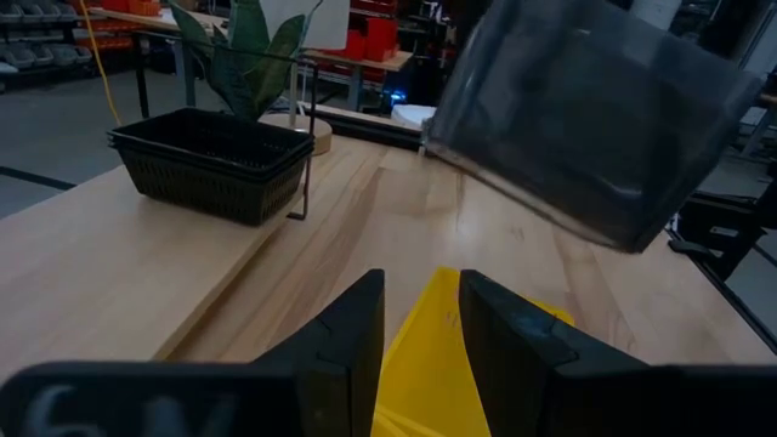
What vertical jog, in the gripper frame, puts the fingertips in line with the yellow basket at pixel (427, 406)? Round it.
17 centimetres down
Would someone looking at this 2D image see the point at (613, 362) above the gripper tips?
no
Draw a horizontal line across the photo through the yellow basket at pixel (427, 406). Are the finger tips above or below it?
above
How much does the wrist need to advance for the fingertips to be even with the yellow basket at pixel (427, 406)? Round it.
13 centimetres
